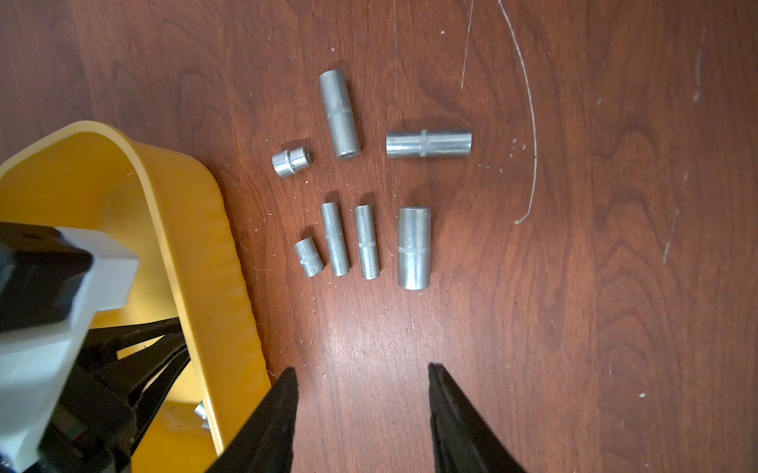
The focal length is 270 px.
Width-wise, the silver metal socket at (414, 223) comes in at 1.9 cm.
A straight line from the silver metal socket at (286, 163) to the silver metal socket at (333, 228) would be 4.9 cm long.
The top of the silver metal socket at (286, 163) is 1.5 cm above the table.
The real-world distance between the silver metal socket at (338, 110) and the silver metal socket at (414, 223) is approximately 7.8 cm.
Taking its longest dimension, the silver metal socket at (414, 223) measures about 4.6 cm.
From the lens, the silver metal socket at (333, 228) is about 17.6 cm away.
